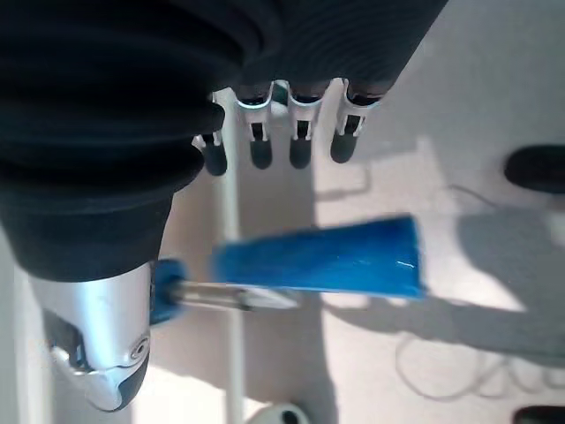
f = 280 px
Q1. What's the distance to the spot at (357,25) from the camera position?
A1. 61 millimetres

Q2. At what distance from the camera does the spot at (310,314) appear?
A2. 607 millimetres

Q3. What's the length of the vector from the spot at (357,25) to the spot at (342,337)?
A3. 597 millimetres

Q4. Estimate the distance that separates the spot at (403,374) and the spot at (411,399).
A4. 49 millimetres

